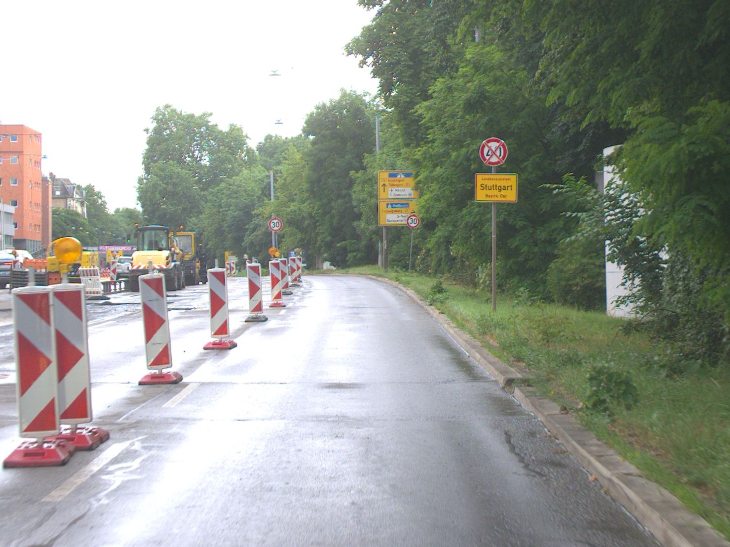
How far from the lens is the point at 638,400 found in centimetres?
1429

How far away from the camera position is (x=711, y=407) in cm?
1366

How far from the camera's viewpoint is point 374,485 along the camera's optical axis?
11211 mm

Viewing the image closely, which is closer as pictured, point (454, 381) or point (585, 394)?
point (585, 394)

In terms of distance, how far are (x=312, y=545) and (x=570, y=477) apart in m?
3.14

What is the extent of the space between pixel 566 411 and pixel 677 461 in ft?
11.8

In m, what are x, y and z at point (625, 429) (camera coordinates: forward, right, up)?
(13.60, 2.08, -1.24)

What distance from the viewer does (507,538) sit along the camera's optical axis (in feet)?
30.5

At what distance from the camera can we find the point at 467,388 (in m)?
18.7

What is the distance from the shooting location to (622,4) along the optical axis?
21.4m

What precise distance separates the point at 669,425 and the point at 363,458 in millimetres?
2255

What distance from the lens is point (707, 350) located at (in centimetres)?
2155

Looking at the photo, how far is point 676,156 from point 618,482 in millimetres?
5150

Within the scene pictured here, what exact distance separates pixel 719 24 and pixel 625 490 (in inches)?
426

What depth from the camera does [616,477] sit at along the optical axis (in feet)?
36.5

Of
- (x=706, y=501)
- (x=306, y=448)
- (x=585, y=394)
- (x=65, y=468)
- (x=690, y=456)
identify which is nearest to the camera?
(x=706, y=501)

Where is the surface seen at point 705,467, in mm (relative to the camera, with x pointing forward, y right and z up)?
(10631, 2121, -1201)

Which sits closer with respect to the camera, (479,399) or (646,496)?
(646,496)

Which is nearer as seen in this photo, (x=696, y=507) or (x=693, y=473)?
(x=696, y=507)

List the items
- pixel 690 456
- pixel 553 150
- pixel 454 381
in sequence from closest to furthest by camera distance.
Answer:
pixel 690 456 < pixel 454 381 < pixel 553 150

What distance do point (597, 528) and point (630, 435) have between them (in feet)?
12.8

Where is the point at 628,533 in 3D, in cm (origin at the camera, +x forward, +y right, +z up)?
(940, 145, -143)

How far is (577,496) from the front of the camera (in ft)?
35.3
